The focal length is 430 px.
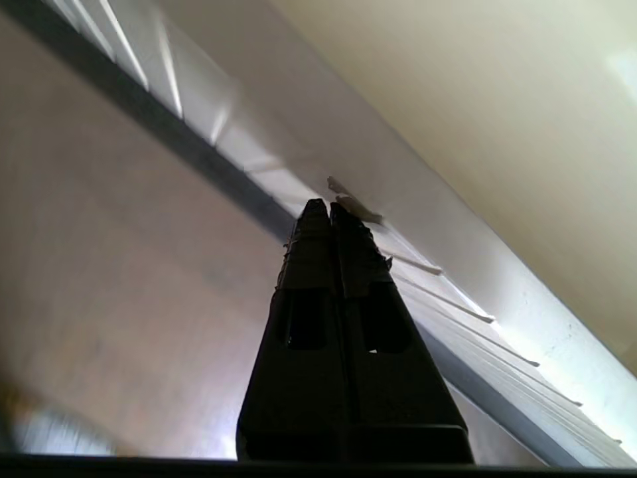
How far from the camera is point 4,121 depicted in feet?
1.364

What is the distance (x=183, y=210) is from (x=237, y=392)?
9.28 inches

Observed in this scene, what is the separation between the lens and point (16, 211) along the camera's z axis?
1.405 ft

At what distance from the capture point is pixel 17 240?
1.417ft

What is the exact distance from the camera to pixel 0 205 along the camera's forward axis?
16.66 inches

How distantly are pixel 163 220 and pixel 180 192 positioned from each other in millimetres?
38

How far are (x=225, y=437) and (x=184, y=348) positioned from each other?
0.131 m

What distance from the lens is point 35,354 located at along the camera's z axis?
450 millimetres

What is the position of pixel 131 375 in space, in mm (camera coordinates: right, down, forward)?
(-220, 161, 484)

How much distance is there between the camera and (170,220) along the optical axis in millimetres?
478

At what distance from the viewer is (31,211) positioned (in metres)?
0.433

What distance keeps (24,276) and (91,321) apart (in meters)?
0.085

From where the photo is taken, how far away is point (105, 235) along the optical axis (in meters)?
0.459

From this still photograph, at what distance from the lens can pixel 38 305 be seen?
445mm

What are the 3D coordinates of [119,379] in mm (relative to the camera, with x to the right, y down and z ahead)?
(-234, 165, 480)

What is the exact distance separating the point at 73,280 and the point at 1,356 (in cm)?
11.4

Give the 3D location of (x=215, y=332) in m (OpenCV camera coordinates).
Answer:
(-0.126, 0.114, 0.509)

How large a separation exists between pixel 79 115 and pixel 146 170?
0.291ft
